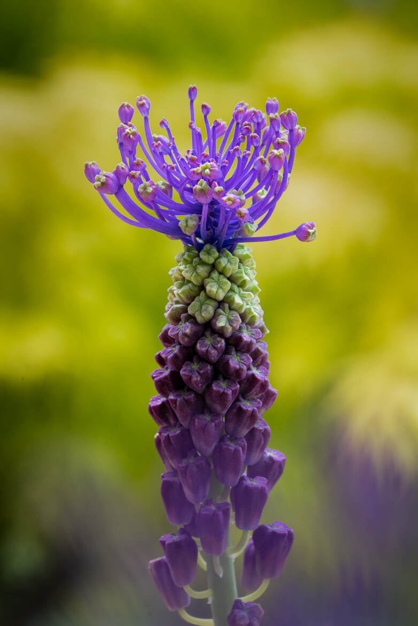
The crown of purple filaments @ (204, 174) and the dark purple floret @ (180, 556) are 54mm apart.
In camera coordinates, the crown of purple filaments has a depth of 109mm.
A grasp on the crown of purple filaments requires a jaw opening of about 28mm.
